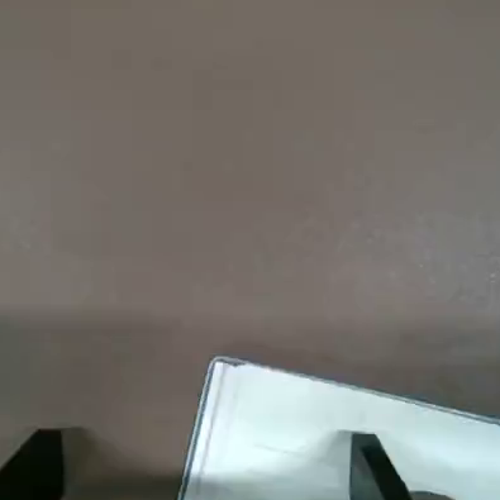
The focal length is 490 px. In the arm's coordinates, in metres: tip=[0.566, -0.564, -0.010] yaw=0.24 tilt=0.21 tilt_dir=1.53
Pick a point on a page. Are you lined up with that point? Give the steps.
Page: pixel (424, 475)
Going straight down, the gripper lands at: (209, 438)
Gap right in the image ~ 0.062 m
Gap up in the image ~ -0.006 m
Image right, in the arm's axes = (cos(yaw), sin(yaw)) = (cos(0.24), sin(0.24)) = (0.971, 0.238)
Image up, in the arm's axes = (-sin(yaw), cos(yaw)) = (-0.238, 0.971)
Move = gap right * image right + gap up * image up = 0.062 * (0.971, 0.238) + (-0.006) * (-0.238, 0.971) = (0.062, 0.009) m
Target = tip + move = (0.566, -0.564) + (0.062, 0.009) = (0.628, -0.555) m
Distance to move = sqrt(0.062**2 + 0.009**2) = 0.063 m
Lined up (within 0.02 m)? 0.063 >= 0.02, so no
